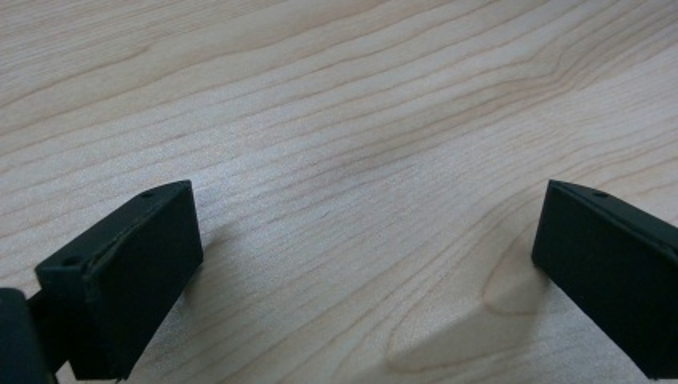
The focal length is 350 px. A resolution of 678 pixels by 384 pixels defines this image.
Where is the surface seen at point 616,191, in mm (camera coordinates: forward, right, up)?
(132, 107, 1)

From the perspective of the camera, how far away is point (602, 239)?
74 millimetres

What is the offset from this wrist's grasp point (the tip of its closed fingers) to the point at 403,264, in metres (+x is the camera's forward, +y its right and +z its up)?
(0.009, 0.013, -0.023)

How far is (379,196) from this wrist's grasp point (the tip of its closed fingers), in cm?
2.2

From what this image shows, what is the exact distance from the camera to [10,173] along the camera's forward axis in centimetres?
13.8

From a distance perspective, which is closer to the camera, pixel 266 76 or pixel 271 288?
pixel 271 288

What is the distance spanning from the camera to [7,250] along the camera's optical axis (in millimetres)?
124

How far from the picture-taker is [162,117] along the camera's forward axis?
15.1 cm

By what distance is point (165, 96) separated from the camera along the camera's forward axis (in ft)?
0.511

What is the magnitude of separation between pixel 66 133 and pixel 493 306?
0.182m

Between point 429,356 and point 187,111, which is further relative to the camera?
point 187,111

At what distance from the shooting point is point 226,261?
12.2 centimetres

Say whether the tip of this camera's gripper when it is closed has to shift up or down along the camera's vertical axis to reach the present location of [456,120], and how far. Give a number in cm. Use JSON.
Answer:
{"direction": "up", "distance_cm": 3.2}

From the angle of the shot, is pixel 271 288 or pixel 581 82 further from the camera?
pixel 581 82

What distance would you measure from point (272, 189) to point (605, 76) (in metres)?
0.157

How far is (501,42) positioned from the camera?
0.164 m

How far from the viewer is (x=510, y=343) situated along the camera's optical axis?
0.109 meters

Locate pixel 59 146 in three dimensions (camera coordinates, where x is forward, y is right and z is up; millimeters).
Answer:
(144, -117, 19)

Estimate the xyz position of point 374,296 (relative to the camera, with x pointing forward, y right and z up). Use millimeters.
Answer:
(116, 12, -35)

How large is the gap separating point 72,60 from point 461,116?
185mm

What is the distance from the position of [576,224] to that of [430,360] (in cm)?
5.8

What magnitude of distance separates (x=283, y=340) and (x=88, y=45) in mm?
172

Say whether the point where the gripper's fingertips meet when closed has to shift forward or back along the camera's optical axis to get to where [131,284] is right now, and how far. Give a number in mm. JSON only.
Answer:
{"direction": "back", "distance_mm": 43}

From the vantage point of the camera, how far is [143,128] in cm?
14.8
